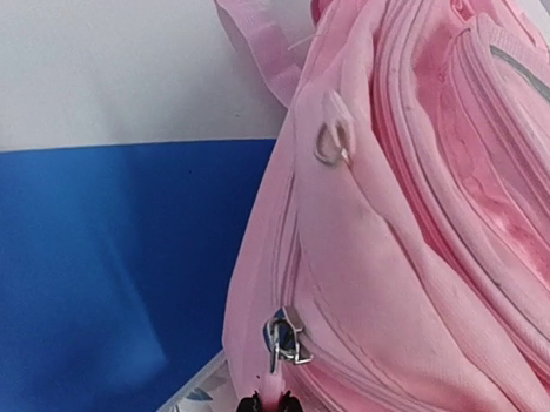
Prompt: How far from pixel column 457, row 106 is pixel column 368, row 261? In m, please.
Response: ~0.070 m

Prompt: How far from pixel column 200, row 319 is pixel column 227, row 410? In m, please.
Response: ~0.048 m

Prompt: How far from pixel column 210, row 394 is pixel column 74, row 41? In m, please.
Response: ~0.203 m

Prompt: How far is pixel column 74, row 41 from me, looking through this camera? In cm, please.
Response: It's roughly 20.0 cm from the lens.

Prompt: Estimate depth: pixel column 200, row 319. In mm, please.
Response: Estimated at 187 mm.

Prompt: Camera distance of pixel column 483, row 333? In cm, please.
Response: It's 9.3 cm away.

